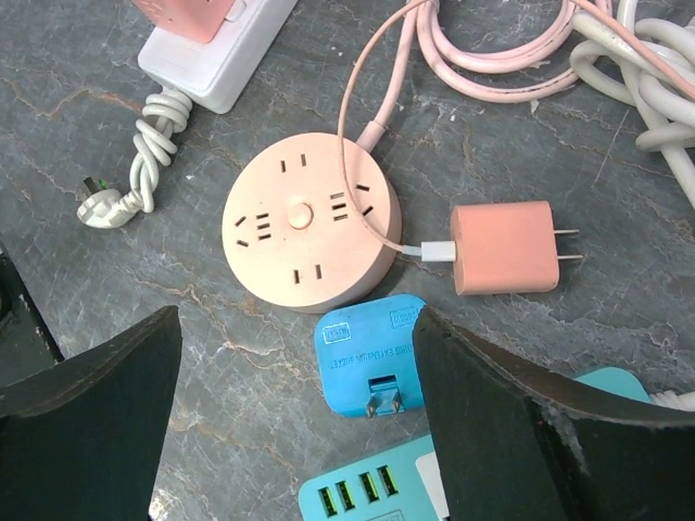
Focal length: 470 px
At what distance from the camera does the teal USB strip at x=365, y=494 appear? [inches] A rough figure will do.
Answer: About 9 in from the camera.
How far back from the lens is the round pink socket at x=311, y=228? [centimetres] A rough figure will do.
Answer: 25 cm, roughly.
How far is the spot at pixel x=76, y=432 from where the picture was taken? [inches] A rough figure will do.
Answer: About 3 in from the camera.
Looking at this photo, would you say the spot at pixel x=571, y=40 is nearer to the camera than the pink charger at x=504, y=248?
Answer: no
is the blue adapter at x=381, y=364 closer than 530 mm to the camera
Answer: yes
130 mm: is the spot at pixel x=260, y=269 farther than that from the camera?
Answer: yes
